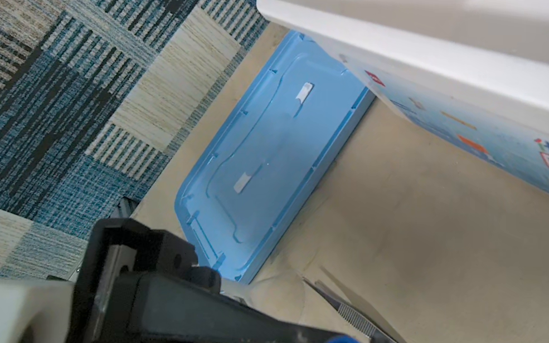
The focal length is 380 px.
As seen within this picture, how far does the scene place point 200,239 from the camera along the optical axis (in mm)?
521

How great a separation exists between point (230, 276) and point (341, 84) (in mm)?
246

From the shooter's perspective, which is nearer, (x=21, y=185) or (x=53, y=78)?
(x=53, y=78)

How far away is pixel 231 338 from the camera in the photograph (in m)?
0.146

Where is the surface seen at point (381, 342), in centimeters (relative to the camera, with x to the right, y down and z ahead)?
(2.6, 3.9, 9.0)

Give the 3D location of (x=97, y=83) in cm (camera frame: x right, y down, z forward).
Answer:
(-29.7, -14.6, 70.9)

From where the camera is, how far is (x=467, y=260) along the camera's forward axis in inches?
10.23

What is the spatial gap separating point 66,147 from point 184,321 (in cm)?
67.5

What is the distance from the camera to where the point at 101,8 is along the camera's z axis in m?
0.667

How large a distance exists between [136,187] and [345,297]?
0.588 metres

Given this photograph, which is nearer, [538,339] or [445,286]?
[538,339]

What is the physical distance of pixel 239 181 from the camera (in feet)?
1.694

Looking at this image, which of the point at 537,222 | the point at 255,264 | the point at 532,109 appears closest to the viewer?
the point at 532,109

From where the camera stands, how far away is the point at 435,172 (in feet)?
1.015

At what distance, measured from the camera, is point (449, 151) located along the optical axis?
307 millimetres

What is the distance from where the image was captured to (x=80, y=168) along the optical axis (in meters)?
0.755

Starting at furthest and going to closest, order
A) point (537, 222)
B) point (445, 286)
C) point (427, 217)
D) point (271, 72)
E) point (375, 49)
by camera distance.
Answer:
1. point (271, 72)
2. point (427, 217)
3. point (445, 286)
4. point (537, 222)
5. point (375, 49)

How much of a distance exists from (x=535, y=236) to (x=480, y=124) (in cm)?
10.2

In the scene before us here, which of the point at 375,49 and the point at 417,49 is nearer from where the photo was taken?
the point at 417,49

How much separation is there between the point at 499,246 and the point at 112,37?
2.201 feet

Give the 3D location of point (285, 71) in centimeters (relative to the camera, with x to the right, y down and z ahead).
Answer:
(1.9, -14.0, 56.1)

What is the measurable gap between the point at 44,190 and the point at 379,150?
63.0cm

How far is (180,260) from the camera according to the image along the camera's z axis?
201 mm
